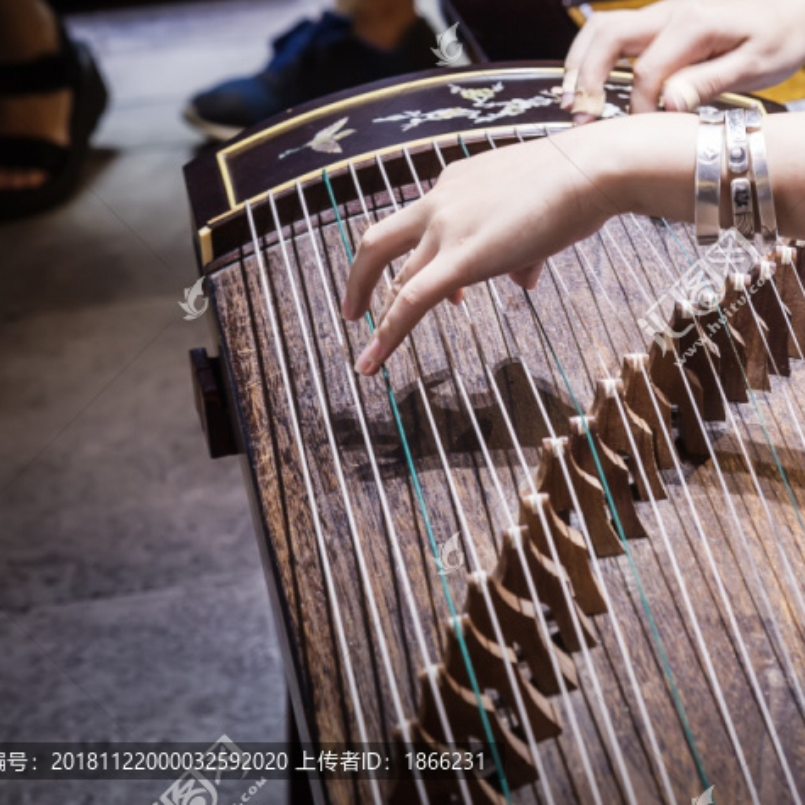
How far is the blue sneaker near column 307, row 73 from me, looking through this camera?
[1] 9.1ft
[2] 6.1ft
[2] 6.1ft

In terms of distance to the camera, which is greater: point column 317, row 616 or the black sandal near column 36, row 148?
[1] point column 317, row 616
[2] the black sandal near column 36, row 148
[2] the black sandal near column 36, row 148

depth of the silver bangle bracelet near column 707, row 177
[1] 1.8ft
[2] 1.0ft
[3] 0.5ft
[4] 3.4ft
[4] 3.4ft

